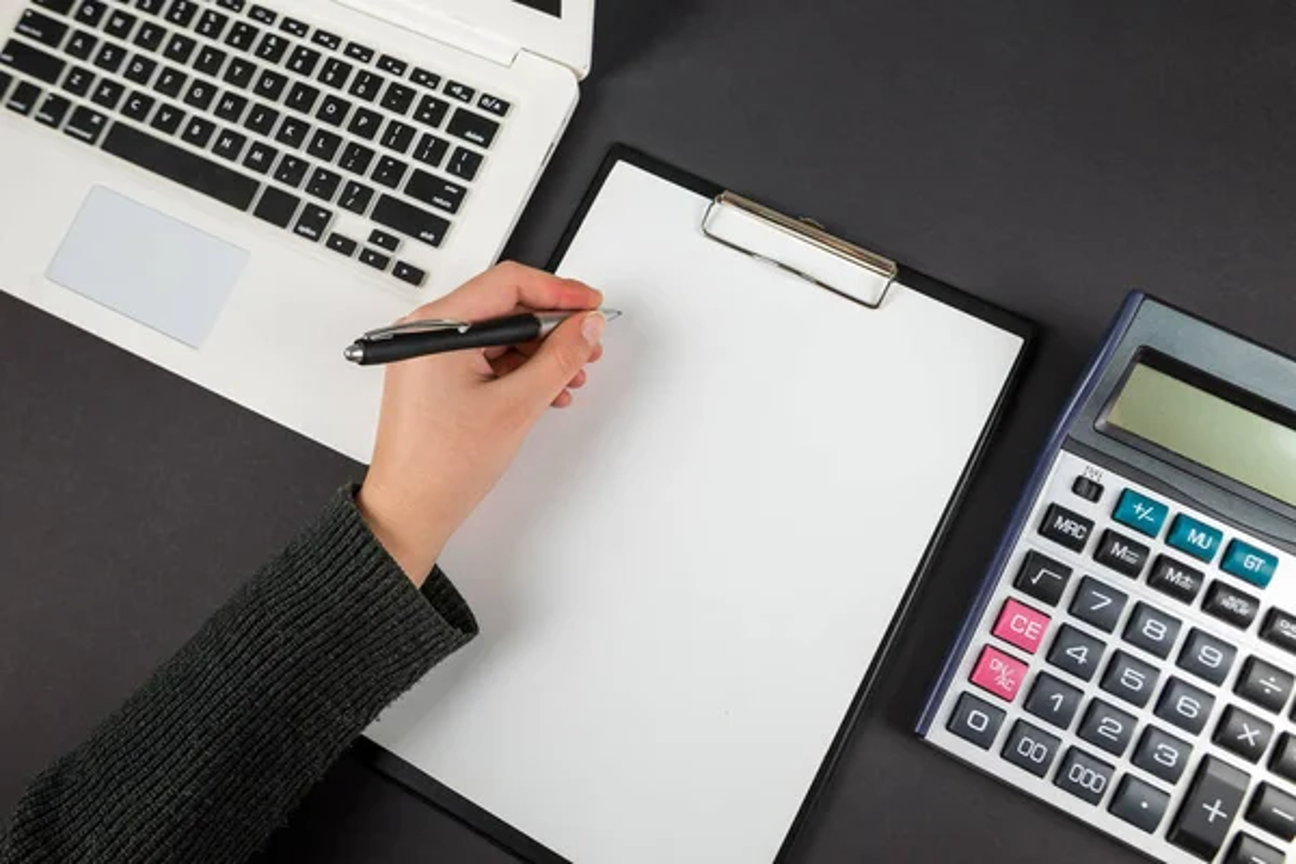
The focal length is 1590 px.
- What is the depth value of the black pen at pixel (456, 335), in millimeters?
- Around 752 millimeters.
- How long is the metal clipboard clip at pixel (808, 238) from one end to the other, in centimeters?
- About 10.5 centimeters.
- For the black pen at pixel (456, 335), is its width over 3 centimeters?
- no
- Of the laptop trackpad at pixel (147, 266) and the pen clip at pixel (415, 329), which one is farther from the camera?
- Looks like the laptop trackpad.
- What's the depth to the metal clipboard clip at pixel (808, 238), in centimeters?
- Around 83.7 centimeters.
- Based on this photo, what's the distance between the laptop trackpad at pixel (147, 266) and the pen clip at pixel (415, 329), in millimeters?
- Around 203 millimeters.
